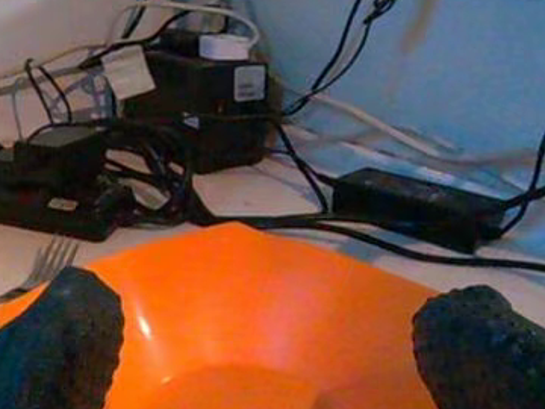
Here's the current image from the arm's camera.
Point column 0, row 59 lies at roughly 67 centimetres from the camera.
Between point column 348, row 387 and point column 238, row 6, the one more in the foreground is point column 348, row 387.
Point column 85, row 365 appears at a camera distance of 8 centimetres.
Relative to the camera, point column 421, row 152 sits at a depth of 54 centimetres.
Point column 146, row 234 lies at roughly 48 centimetres from the camera.
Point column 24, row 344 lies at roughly 7 centimetres from the camera.
